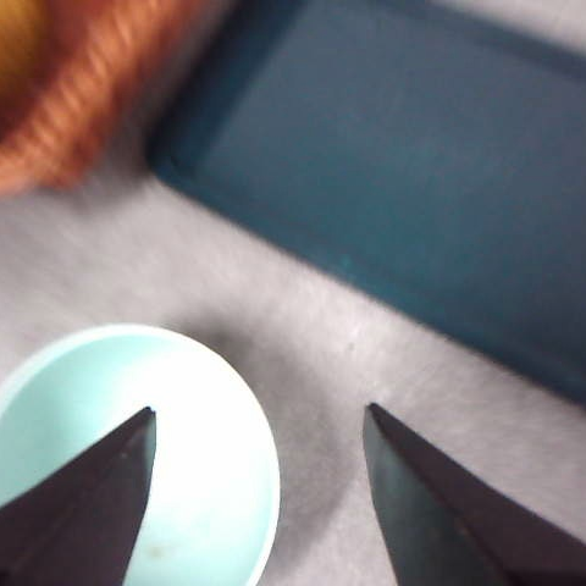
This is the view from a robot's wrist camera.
In the camera's frame, what displacement brings the dark tray at (437, 155) to where the bowl at (213, 512) is? Give left/right, up/down and forward/back. Round it. Answer: 4 inches to the left, 7 inches down and 1 inch back
Which direction, right or left, would a robot push the wicker basket at (111, 43) to get it to the dark tray at (437, 155)? Answer: Right
For the gripper to reach the wicker basket at (111, 43), is the correct image-space direction down or up? Answer: Up
